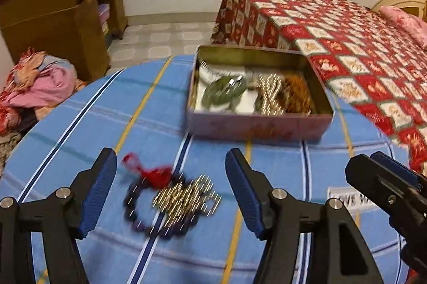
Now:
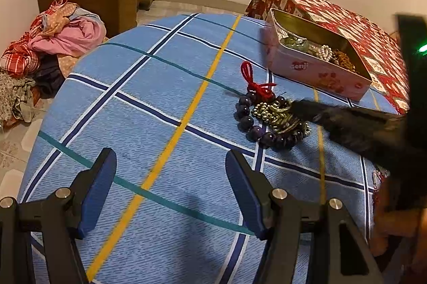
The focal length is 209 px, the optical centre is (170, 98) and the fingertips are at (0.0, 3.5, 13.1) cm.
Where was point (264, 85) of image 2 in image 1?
[161, 169]
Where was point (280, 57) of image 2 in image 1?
[195, 121]
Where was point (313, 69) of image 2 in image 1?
[240, 125]
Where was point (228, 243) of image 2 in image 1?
out of view
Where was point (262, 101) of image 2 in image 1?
[155, 187]
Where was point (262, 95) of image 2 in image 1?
[154, 182]
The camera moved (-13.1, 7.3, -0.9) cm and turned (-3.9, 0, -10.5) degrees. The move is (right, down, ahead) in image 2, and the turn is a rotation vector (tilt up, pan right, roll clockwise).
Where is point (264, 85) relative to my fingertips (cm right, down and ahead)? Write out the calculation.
In image 1: (161, 169)
Lens distortion: small
Corrected for the turn = (161, 169) rotated by (3.9, 0, 10.5) degrees = (150, 151)
Parallax in x = 150 - 264 = -114 px
Pixels from centre = 150 - 170 = -20 px
Depth = (focal length * move right - pixels from centre * move ahead) / parallax = (209 * (-13.1) - (-20) * (-0.9)) / (-114) = (-2737.9 - 18) / (-114) = -2755.9 / (-114) = 24.2 cm
Right of the camera: about 11.8 cm
Down from the camera: about -1.6 cm
From the fingertips = (right, down, depth) - fingertips = (11.8, -1.6, 24.2) - (0.0, 3.5, 13.1) = (11.8, -5.1, 11.1) cm
Between the fingers? no
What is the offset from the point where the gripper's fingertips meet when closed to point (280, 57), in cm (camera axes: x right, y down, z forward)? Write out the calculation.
In image 1: (195, 121)
Lens distortion: too large to triangulate
Estimated depth: about 26.1 cm
Right of the camera: about 15.6 cm
Down from the camera: about -5.7 cm
From the fingertips = (right, down, depth) - fingertips = (15.6, -5.7, 26.1) - (0.0, 3.5, 13.1) = (15.6, -9.2, 13.0) cm
Between the fingers? no
